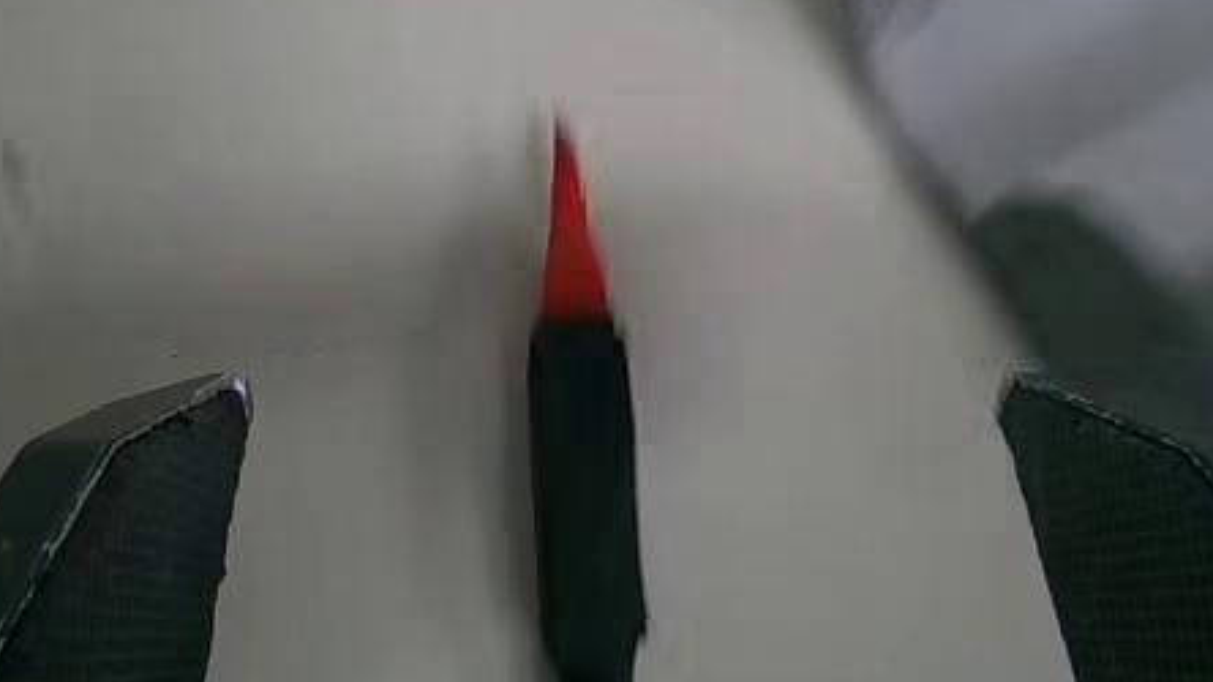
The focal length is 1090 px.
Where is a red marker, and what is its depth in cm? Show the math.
Pixel: (576, 369)
Opposite edges: (539, 550), (637, 544)
Size in the image = sqrt((637 - 539)**2 + (550 - 544)**2) = 98 px
True size ~ 1.3 cm
Distance = focal length * true size / size in the image = 1090 * 1.3 / 98 = 14.5 cm
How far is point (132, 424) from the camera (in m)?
0.080
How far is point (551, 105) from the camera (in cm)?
16.3
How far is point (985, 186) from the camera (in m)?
0.169
